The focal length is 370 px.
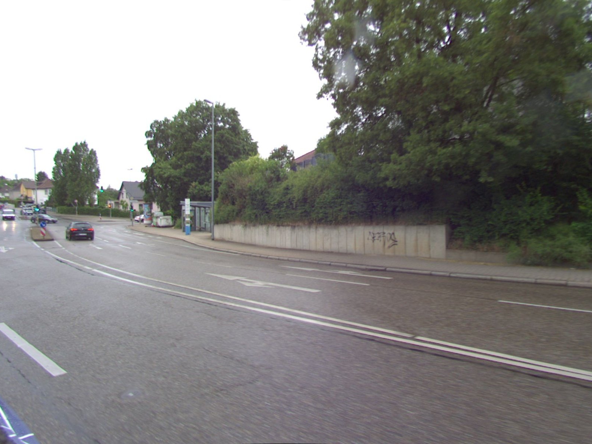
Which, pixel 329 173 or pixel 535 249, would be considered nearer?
pixel 535 249

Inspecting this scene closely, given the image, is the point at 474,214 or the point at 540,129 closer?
the point at 540,129

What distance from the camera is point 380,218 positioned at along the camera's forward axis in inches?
611

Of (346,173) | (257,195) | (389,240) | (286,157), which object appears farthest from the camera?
(286,157)

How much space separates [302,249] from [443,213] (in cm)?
753

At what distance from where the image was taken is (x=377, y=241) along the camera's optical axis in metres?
15.5

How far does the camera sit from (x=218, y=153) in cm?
4784

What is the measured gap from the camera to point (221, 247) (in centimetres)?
2351

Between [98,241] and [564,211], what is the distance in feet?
99.9

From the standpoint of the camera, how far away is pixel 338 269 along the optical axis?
511 inches

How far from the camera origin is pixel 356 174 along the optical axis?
15446 millimetres

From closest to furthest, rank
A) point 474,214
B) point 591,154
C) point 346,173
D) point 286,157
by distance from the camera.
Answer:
point 591,154 < point 474,214 < point 346,173 < point 286,157

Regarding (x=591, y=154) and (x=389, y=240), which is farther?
(x=389, y=240)

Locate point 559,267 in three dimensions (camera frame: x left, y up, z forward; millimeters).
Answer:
(-7553, -1271, 10760)

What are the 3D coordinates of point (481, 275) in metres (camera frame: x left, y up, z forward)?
(-5.19, -1.47, 10.45)

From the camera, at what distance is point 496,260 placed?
1222 cm

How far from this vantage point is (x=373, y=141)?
46.7ft

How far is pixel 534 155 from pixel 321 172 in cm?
996

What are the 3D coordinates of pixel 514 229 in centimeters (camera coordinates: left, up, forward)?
(-696, -24, 1194)

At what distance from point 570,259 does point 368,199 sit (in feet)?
23.3

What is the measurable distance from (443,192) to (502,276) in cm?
455

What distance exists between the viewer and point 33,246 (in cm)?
2435

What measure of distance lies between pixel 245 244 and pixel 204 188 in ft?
84.1
